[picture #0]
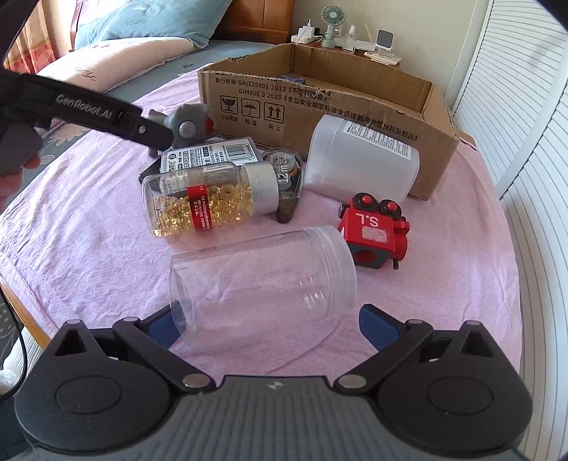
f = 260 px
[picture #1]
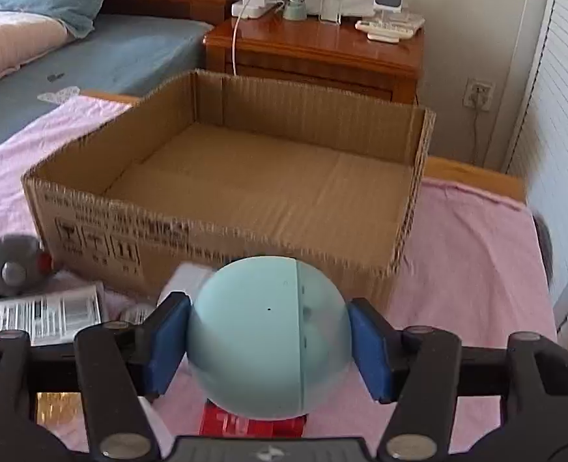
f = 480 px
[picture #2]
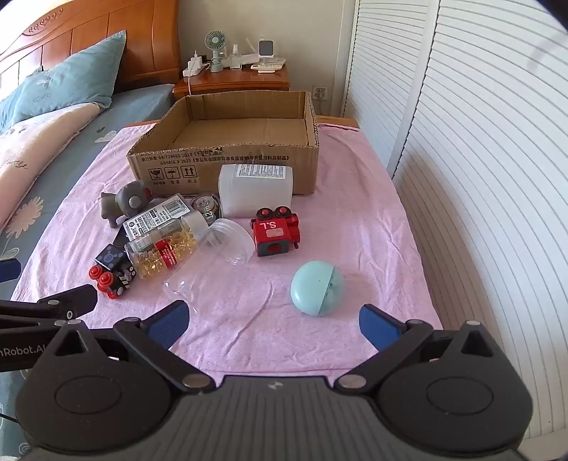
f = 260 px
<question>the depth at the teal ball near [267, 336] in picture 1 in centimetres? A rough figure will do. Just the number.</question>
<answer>12</answer>
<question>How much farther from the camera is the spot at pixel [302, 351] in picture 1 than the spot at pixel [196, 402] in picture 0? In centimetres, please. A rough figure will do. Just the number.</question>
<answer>7</answer>
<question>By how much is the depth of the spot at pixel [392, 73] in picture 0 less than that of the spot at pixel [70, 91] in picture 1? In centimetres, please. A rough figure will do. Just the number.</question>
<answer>47</answer>
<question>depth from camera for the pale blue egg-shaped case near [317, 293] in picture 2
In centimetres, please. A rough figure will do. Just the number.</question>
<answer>24</answer>
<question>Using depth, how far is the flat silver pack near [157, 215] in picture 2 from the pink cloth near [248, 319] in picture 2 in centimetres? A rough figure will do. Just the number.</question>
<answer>18</answer>
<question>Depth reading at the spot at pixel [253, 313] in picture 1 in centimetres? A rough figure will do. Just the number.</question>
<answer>12</answer>
